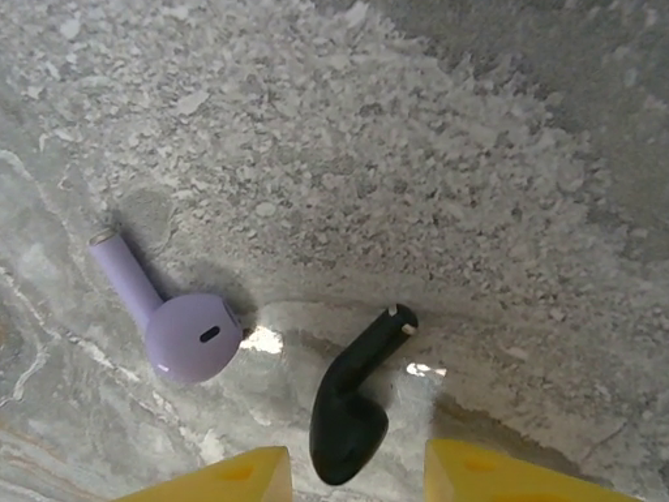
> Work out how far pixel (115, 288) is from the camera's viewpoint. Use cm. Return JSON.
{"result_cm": 9.4}
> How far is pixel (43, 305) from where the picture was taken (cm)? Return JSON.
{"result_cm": 10.7}
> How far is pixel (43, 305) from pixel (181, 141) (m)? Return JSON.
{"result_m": 0.051}
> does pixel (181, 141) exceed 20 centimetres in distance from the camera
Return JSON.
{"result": false}
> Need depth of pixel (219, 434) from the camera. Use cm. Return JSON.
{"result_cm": 10.7}
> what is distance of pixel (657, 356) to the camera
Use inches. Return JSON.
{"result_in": 3.1}
